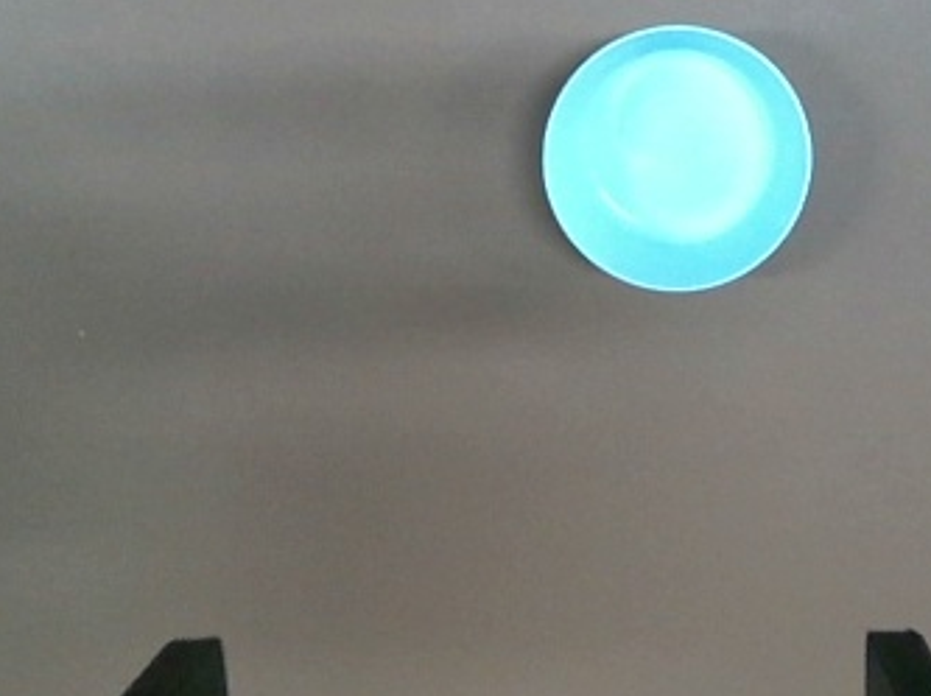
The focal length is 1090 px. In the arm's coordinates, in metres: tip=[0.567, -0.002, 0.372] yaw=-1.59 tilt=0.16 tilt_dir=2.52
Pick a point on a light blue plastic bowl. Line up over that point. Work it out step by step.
Light blue plastic bowl: pixel (677, 141)
Going straight down, the gripper lands at: (655, 198)
Gap right in the image ≈ 0.010 m
Gap up in the image ≈ 0.027 m
Image right, in the arm's axes = (cos(yaw), sin(yaw)) = (cos(-1.59), sin(-1.59)) = (-0.019, -1.000)
Image up, in the arm's axes = (-sin(yaw), cos(yaw)) = (1.000, -0.019)
Move = gap right × image right + gap up × image up = 0.010 × (-0.019, -1.000) + 0.027 × (1.000, -0.019) = (0.027, -0.011) m
Target = tip + move = (0.567, -0.002) + (0.027, -0.011) = (0.594, -0.013) m
Length of the move = √(0.027² + (-0.011)²) = 0.029 m
Already lined up (within 0.02 m)? 0.029 ≥ 0.02, so no
